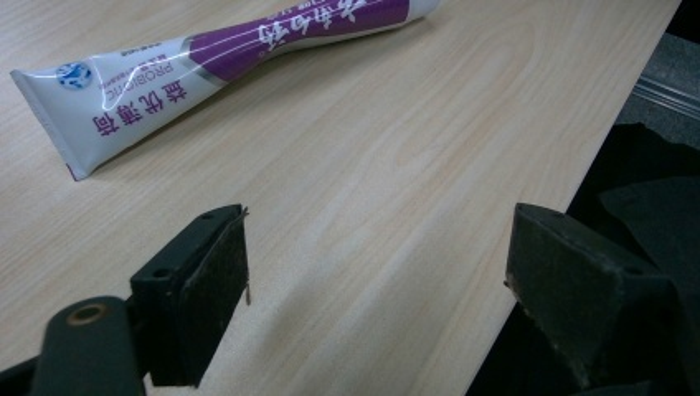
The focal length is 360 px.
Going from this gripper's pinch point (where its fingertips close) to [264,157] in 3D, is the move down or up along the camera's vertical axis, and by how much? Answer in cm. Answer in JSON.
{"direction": "up", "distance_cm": 2.5}

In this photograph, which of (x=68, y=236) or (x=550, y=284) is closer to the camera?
(x=550, y=284)

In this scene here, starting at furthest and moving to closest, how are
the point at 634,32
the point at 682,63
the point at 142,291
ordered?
1. the point at 682,63
2. the point at 634,32
3. the point at 142,291

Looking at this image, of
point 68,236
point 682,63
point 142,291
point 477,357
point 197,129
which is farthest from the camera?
point 682,63

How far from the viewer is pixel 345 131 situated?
163mm

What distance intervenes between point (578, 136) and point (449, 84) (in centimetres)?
6.3

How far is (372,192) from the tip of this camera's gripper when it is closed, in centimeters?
3.4

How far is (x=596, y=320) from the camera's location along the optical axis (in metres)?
0.07

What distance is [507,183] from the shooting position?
148 millimetres

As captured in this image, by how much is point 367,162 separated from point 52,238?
12.7cm

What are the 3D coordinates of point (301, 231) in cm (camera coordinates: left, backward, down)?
(1.9, -13.8, 1.3)

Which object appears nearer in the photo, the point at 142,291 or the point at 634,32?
the point at 142,291

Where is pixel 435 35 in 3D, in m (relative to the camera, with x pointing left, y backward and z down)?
(-0.047, -0.196, -0.090)

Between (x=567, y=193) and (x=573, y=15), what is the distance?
0.411ft

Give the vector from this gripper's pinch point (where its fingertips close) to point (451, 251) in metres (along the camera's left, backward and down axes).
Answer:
(-0.028, -0.020, 0.012)

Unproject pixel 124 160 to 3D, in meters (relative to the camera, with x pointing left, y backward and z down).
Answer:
(0.098, -0.155, -0.016)

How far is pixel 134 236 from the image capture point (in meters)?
0.14

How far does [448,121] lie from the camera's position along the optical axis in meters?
0.17

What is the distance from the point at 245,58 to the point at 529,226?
13.1 centimetres

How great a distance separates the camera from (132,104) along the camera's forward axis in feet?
0.48

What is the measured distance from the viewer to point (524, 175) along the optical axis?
15.1 cm

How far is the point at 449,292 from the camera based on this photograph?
126 millimetres

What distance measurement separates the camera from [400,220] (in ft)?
0.46

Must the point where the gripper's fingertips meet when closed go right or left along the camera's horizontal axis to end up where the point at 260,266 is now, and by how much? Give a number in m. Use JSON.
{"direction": "left", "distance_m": 0.043}

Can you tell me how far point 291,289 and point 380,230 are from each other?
0.131 ft

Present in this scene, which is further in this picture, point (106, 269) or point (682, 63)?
point (682, 63)

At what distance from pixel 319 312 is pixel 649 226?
232 millimetres
